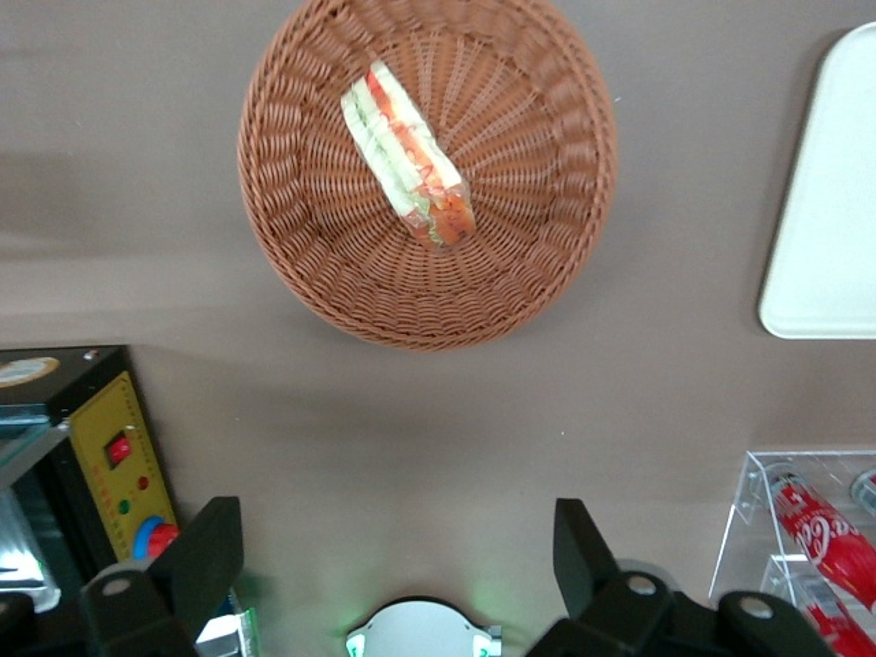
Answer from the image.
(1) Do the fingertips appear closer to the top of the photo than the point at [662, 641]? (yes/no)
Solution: yes
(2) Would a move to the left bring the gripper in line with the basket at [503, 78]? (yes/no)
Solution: no
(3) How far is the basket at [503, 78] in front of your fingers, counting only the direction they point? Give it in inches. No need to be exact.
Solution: roughly 12 in
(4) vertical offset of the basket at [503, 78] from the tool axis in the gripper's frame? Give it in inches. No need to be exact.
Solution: up: 8 in
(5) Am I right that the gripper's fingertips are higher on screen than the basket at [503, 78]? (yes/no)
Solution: no
